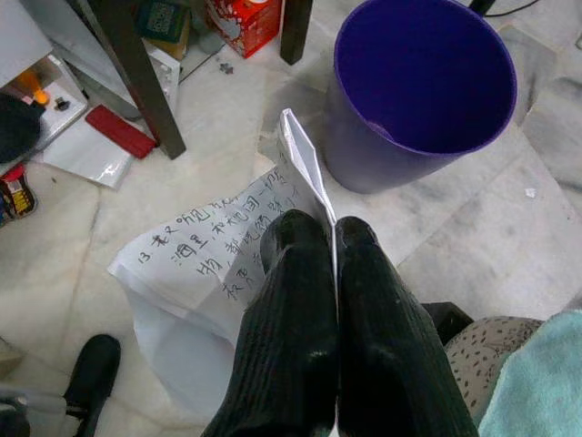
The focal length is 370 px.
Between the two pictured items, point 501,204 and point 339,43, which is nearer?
point 339,43

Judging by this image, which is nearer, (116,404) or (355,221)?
(355,221)

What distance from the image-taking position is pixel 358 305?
0.210ft

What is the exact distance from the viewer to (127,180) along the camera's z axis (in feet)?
2.399

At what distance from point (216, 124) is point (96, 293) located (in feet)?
1.335

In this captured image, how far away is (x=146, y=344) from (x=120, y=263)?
0.088ft

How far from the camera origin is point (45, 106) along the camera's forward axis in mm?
691

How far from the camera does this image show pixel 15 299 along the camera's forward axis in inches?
25.93

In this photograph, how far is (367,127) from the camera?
49.1cm

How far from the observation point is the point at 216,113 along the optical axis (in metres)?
0.794

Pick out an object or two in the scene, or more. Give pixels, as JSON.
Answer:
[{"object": "purple bin", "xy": [420, 86]}]

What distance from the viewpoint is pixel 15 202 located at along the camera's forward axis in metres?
0.680

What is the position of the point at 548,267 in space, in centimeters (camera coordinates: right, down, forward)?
(57.1, 11.5, 81.2)

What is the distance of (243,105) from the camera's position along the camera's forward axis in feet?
2.646

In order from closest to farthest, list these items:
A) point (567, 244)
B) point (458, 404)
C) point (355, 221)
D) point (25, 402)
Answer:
1. point (458, 404)
2. point (355, 221)
3. point (25, 402)
4. point (567, 244)

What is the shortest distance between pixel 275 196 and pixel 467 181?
0.815 m

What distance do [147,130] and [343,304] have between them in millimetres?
758

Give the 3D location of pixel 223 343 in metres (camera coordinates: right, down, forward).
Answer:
(-0.020, 0.038, 0.111)
